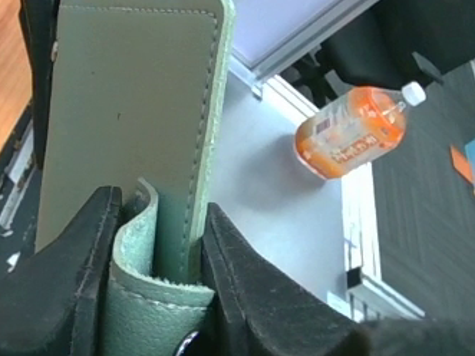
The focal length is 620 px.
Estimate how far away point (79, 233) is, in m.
0.114
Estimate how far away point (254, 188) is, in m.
0.865
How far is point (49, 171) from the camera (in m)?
0.174
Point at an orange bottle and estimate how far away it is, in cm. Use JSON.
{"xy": [353, 131], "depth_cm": 91.7}
